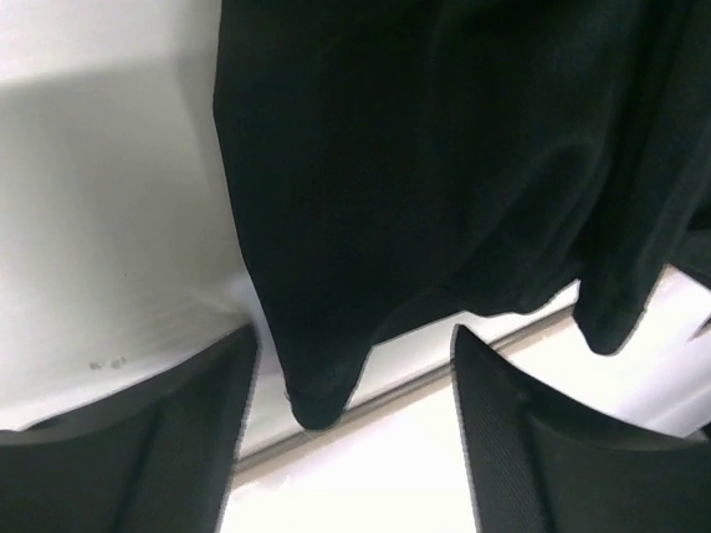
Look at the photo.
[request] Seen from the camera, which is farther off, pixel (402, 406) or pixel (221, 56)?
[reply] That would be pixel (402, 406).
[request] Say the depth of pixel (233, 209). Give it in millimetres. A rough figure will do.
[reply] 115 mm or so.
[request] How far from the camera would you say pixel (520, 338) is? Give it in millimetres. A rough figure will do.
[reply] Approximately 231 mm.
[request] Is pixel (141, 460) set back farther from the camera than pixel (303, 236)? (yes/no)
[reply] no
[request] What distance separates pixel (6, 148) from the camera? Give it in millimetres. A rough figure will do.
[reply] It's 88 mm away.
